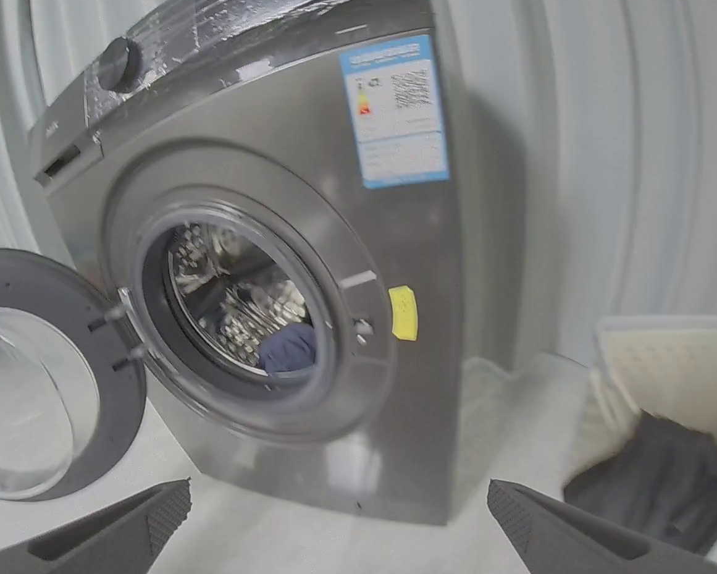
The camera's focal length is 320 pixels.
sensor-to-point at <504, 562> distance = 42.4 cm
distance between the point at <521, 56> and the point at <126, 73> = 69.9 cm
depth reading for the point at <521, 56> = 56.2 cm
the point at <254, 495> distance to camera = 63.1 cm
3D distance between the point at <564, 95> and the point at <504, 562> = 97.9 cm
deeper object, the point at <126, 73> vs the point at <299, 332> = The point at <299, 332>
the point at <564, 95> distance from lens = 63.4 cm
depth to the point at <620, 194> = 63.3 cm
